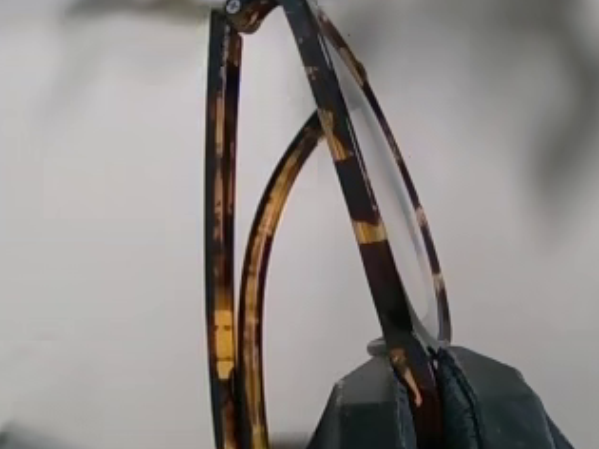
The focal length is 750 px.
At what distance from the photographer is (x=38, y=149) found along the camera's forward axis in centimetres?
24.9

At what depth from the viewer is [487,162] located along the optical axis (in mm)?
252

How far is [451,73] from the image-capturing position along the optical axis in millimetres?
277

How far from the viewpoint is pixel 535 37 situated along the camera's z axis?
290 millimetres

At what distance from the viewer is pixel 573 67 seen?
0.281 metres

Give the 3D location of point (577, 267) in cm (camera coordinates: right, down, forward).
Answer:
(8.7, 1.3, 22.8)

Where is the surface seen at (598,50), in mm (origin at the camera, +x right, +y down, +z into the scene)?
(114, -66, 288)

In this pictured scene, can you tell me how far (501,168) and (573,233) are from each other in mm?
33

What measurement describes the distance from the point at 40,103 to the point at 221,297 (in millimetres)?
174

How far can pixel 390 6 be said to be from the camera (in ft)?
0.974

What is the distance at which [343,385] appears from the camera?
0.084 metres

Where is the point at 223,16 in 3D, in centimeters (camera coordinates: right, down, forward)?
(-1.2, -3.3, 12.4)

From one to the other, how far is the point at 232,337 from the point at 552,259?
149mm

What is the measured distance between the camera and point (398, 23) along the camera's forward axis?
0.955 ft

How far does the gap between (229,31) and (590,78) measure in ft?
0.643

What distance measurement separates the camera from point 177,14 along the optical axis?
288 millimetres

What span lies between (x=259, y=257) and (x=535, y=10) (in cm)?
22.0
